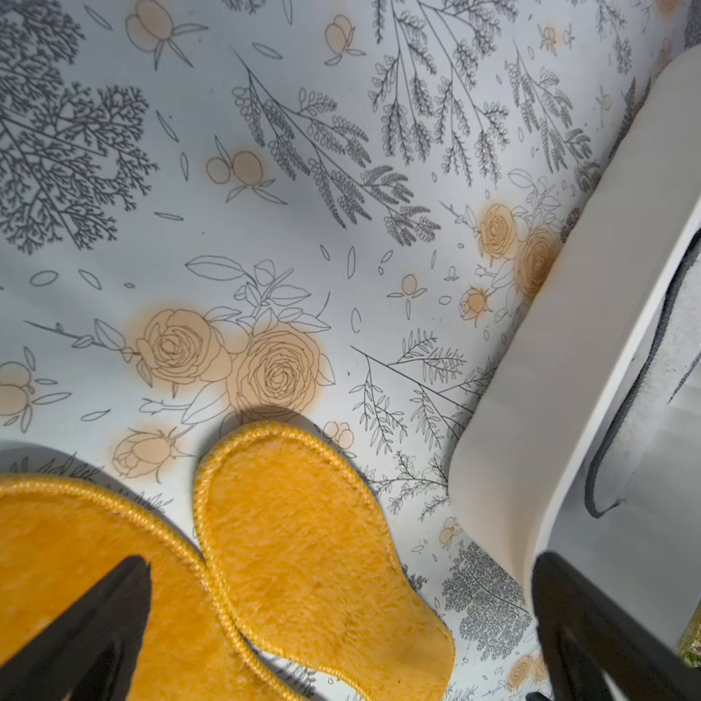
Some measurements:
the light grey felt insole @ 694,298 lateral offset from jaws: 10.9 in right.
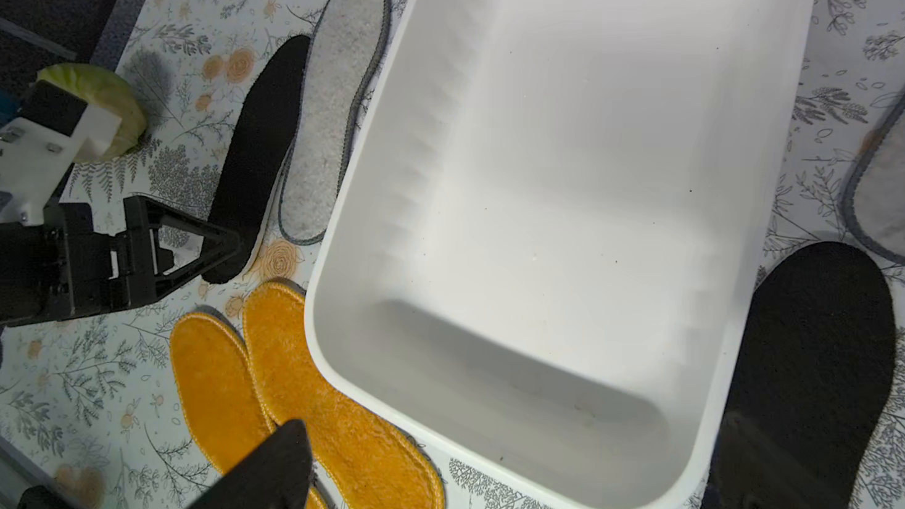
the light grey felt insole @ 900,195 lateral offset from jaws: 9.1 in right.
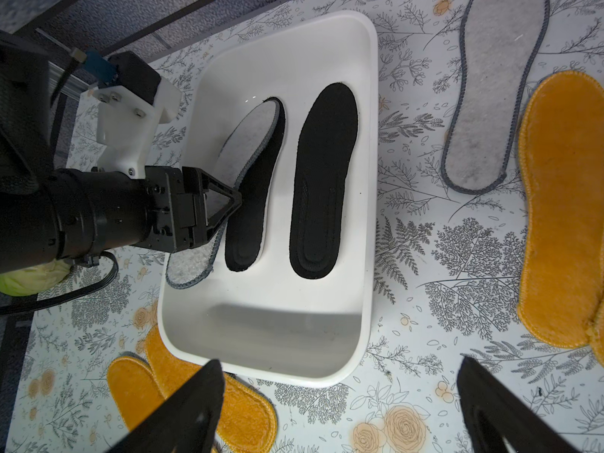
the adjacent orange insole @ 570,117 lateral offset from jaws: 8.5 in right.
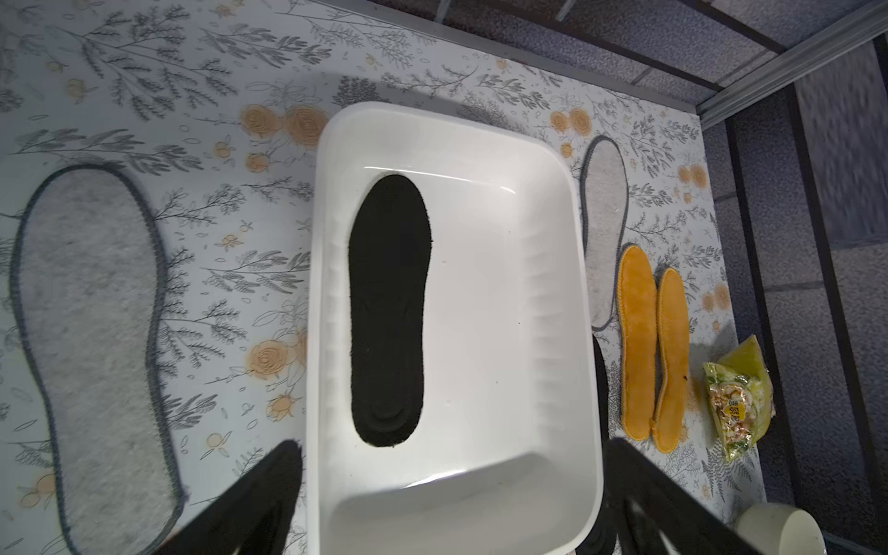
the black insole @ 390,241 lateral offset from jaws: 2.1 in left.
